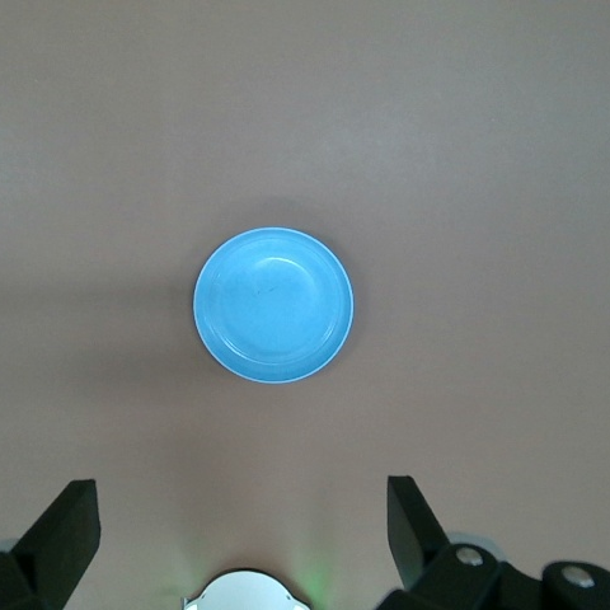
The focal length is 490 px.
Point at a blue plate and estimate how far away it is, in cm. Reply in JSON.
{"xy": [275, 306], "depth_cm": 63.0}
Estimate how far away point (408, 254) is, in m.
0.614
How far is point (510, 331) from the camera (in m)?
0.630
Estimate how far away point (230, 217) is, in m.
0.612
